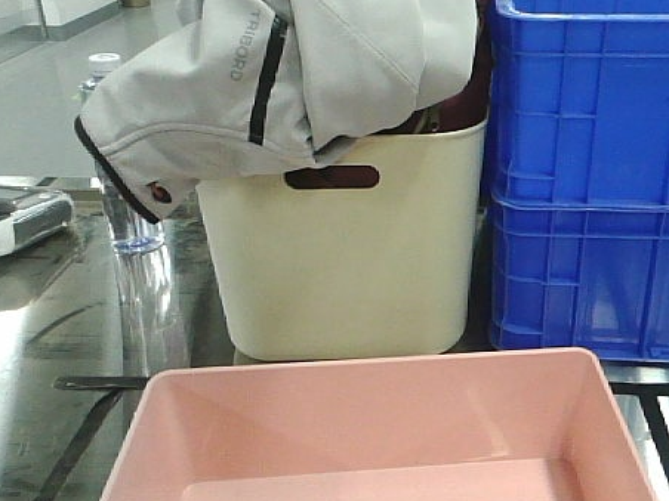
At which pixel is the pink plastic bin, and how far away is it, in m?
(526, 458), 0.574 m
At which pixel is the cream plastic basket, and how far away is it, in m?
(367, 250), 0.626 m
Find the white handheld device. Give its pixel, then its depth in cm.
(6, 219), 82.8 cm
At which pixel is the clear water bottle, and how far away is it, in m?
(135, 232), 0.870 m
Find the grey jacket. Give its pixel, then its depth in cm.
(315, 14), 45.9 cm
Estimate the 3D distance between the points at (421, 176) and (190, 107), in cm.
19.3
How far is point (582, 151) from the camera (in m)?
0.597
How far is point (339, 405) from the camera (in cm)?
54.1
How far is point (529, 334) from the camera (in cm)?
68.0
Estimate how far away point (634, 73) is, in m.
0.568
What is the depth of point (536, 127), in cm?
59.3
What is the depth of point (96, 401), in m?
0.649
